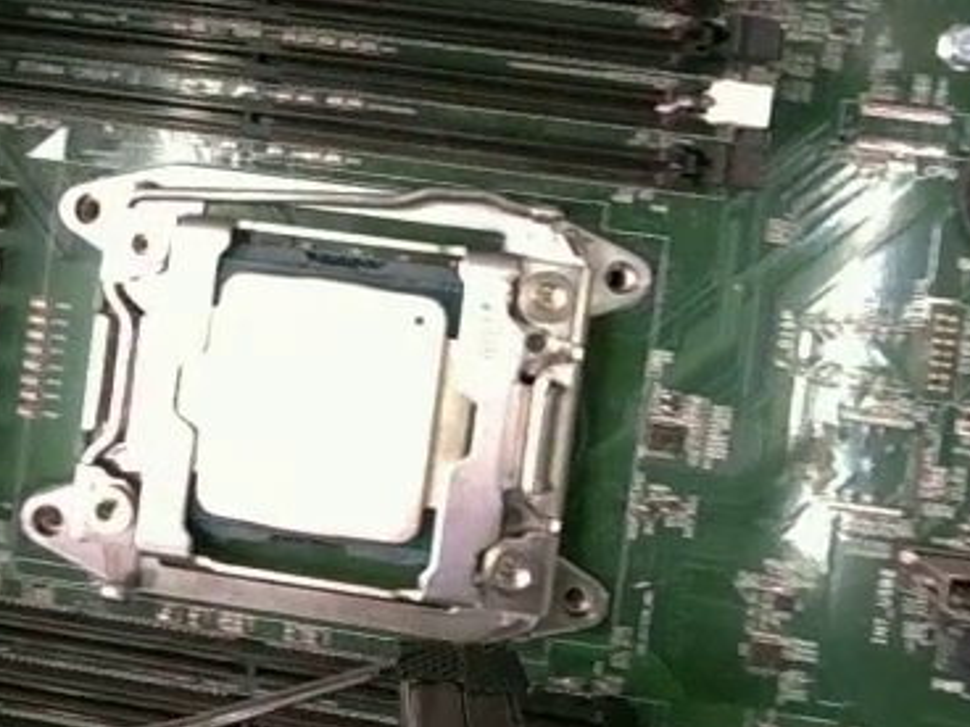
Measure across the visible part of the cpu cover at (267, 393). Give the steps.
Physical size ≈ 8.1 cm
Edge pixels: (96, 371), (569, 432)
Apparent size = √((569 - 96)² + (432 - 371)²) = 477 px
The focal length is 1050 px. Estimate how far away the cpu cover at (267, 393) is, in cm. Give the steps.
Depth = focal length × physical size / apparent size = 1050 × 8.1 / 477 = 17.8 cm
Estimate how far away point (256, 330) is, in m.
0.176
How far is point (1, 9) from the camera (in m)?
0.187
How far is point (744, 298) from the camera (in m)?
0.177
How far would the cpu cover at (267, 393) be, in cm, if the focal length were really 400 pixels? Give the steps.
Depth = focal length × physical size / apparent size = 400 × 8.1 / 477 = 6.8 cm
